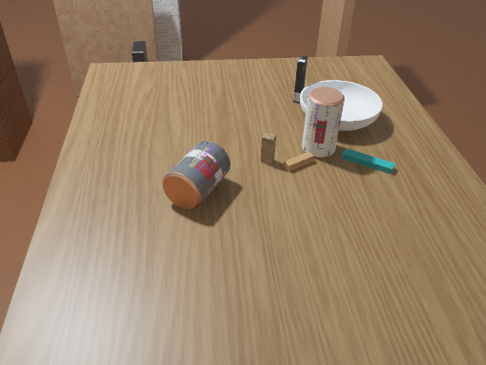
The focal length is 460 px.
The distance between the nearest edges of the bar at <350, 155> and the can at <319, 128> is 1.7 cm.
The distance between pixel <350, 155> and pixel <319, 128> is 8.8 cm.
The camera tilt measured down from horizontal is 40 deg.
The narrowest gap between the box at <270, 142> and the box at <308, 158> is 2.4 cm.
